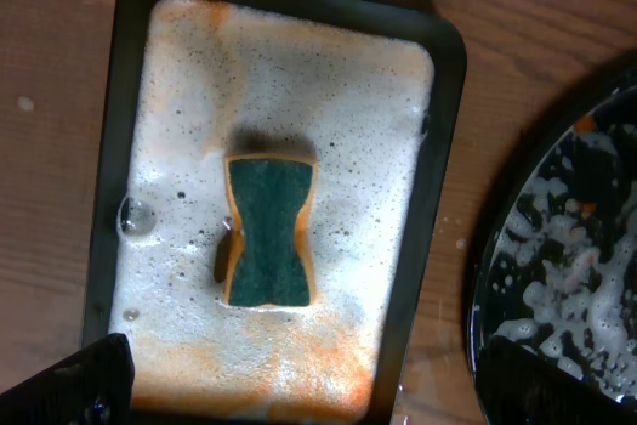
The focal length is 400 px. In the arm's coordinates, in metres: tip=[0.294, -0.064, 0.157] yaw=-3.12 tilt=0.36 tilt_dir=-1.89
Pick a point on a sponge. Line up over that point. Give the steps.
Sponge: pixel (268, 232)
Spot straight below the gripper: (275, 248)
Offset right in the picture: about -0.005 m
Offset up in the picture: about 0.010 m
Picture right, in the arm's axes = (cos(yaw), sin(yaw)) = (cos(-3.12), sin(-3.12)) = (-1.000, -0.022)
Picture up, in the arm's axes = (-sin(yaw), cos(yaw)) = (0.022, -1.000)
Move = offset right * picture right + offset up * picture up = -0.005 * (-1.000, -0.022) + 0.010 * (0.022, -1.000) = (0.005, -0.010) m
Target = tip + move = (0.294, -0.064) + (0.005, -0.010) = (0.299, -0.074) m
Length of the move = sqrt(0.005^2 + (-0.010)^2) = 0.011 m
Lined up before moving (within 0.02 m)? 0.011 < 0.02, so yes
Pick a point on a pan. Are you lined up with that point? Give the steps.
Pan: pixel (415, 228)
Spot straight below the gripper: (275, 248)
Offset right in the picture: about 0.092 m
Offset up in the picture: about 0.008 m
Picture right, in the arm's axes = (cos(yaw), sin(yaw)) = (cos(-3.12), sin(-3.12)) = (-1.000, -0.022)
Picture up, in the arm's axes = (-sin(yaw), cos(yaw)) = (0.022, -1.000)
Move = offset right * picture right + offset up * picture up = 0.092 * (-1.000, -0.022) + 0.008 * (0.022, -1.000) = (-0.092, -0.010) m
Target = tip + move = (0.294, -0.064) + (-0.092, -0.010) = (0.202, -0.074) m
Length of the move = sqrt((-0.092)^2 + (-0.010)^2) = 0.093 m
Lined up (within 0.02 m)? 0.093 >= 0.02, so no
